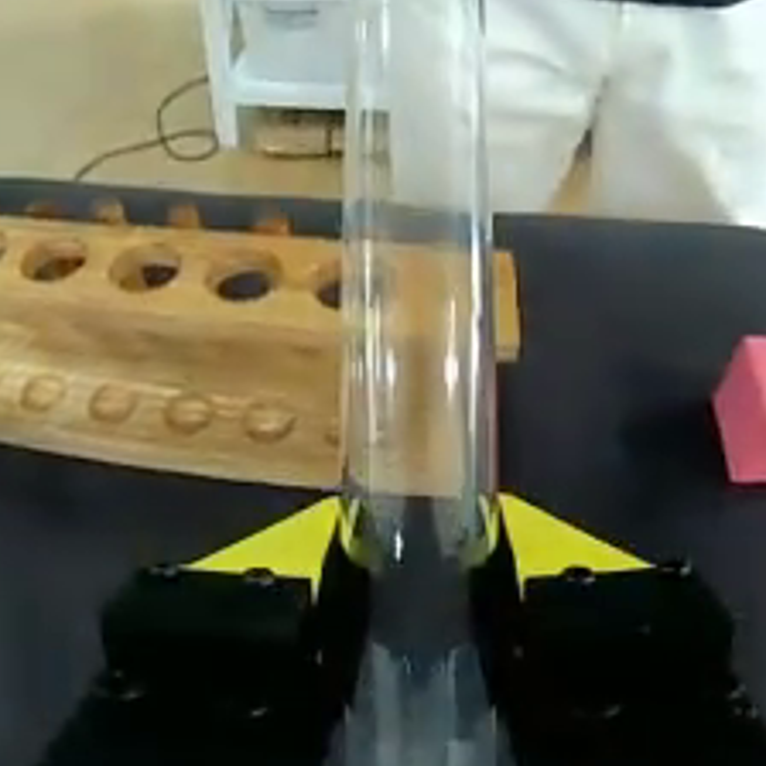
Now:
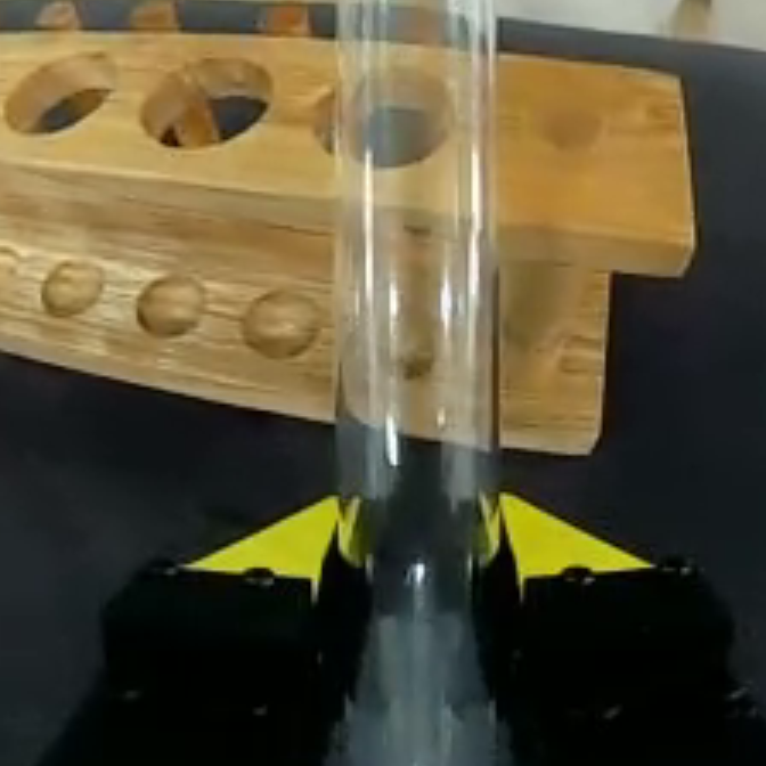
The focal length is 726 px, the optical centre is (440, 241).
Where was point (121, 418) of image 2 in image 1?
[151, 494]
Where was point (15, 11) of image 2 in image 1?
[14, 190]
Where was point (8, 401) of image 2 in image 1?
[59, 487]
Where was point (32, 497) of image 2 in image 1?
[86, 552]
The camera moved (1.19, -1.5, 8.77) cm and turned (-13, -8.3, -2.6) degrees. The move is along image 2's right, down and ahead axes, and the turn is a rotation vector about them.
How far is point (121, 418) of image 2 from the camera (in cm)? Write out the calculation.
Same point in image 1: (151, 494)
Lens distortion: too large to triangulate
Depth ≈ 16.7 cm
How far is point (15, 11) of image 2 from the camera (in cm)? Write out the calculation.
Same point in image 1: (14, 190)
Lens distortion: too large to triangulate
Depth ≈ 27.1 cm
